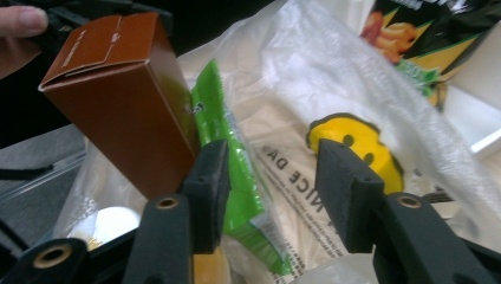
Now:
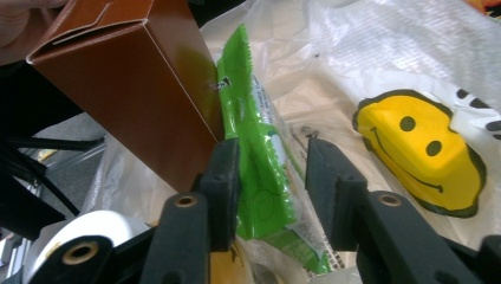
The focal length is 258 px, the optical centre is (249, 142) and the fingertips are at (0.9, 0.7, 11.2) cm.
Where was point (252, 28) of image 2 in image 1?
[220, 62]
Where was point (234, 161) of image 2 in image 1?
[221, 162]
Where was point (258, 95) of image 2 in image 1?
[228, 118]
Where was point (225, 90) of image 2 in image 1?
[200, 113]
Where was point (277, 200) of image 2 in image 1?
[247, 201]
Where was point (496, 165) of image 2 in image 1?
[412, 169]
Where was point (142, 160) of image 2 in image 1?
[123, 174]
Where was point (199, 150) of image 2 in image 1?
[171, 169]
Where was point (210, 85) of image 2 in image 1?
[187, 109]
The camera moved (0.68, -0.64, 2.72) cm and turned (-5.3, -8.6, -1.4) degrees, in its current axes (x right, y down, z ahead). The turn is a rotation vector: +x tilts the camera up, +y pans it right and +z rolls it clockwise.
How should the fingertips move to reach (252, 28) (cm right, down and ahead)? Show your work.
Same point in image 1: (220, 62)
Lens distortion: small
Without the rotation = (220, 62) rotated by (5.3, 8.6, 1.4) degrees = (261, 35)
Disparity in x = 261 − 252 = 9 px, too small to triangulate
Depth ≈ 19.0 cm
Right of the camera = (x − centre x) × depth / focal length = (252 − 249) × 19.0 / 258 = 0.2 cm
Down from the camera = (y − centre y) × depth / focal length = (28 − 142) × 19.0 / 258 = -8.4 cm
Offset = (right, down, depth) − fingertips = (0.2, -8.4, 19.0) − (0.9, 0.7, 11.2) = (-0.7, -9.1, 7.8) cm
Between the fingers? no
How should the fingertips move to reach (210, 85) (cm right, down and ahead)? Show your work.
Same point in image 1: (187, 109)
Lens distortion: small
Without the rotation = (187, 109) rotated by (5.3, 8.6, 1.4) degrees = (227, 84)
Disparity in x = 227 − 210 = 17 px
Pixels from centre = 227 − 249 = -22 px
Depth = (focal length × move right − pixels from centre × move ahead) / disparity = (258 × 0.68 − (-22) × 2.72) / 17 = (175.44 − (-59.84)) / 17 = 235.28 / 17 = 13.8 cm
Right of the camera = (x − centre x) × depth / focal length = (210 − 249) × 13.8 / 258 = -2.1 cm
Down from the camera = (y − centre y) × depth / focal length = (85 − 142) × 13.8 / 258 = -3.0 cm
Offset = (right, down, depth) − fingertips = (-2.1, -3.0, 13.8) − (0.9, 0.7, 11.2) = (-3.0, -3.7, 2.6) cm
Between the fingers? no
